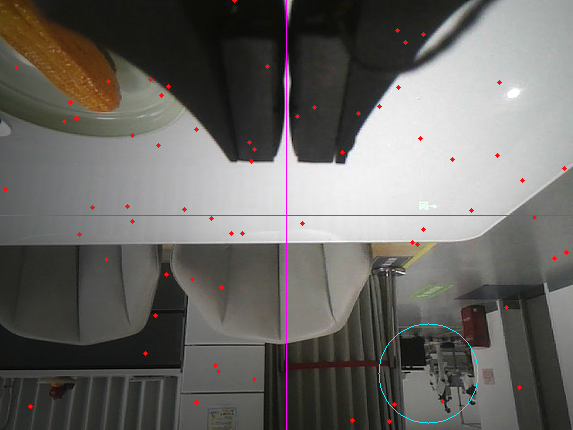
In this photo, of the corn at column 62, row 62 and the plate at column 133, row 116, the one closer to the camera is the corn.
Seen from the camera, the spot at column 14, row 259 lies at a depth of 1.105 metres.
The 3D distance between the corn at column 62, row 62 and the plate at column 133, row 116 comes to 0.114 metres.
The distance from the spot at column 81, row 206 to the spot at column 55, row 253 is 0.535 metres.
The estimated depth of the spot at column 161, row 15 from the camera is 0.061 metres.
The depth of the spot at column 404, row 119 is 0.481 metres.
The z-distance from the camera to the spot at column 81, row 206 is 0.702 metres.
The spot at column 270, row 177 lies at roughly 0.612 metres from the camera.
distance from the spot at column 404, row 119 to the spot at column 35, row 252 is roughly 1.024 metres
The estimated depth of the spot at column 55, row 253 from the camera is 1.152 metres.
